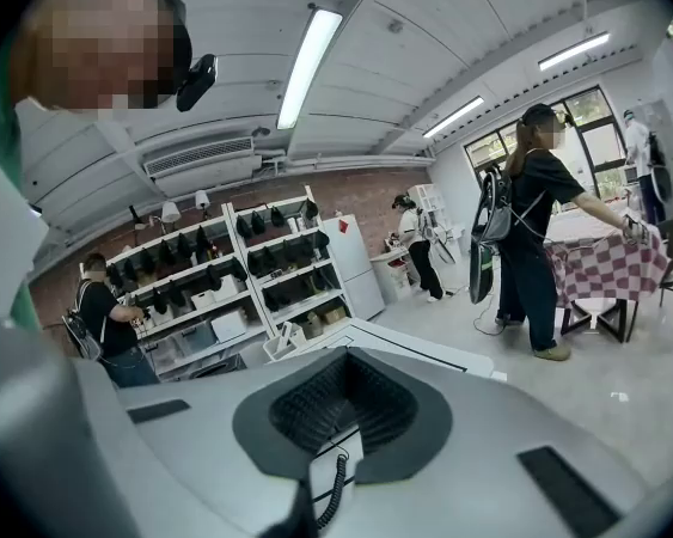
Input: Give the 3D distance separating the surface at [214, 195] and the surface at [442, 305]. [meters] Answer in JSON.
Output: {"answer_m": 3.8}
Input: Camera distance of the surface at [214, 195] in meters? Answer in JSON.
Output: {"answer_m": 2.5}
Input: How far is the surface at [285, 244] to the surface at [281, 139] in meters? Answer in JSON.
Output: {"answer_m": 1.7}
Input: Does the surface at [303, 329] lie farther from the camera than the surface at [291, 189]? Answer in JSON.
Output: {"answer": false}
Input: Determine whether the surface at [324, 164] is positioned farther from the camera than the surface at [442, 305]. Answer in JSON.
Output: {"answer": true}
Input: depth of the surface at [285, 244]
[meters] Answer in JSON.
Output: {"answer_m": 2.1}
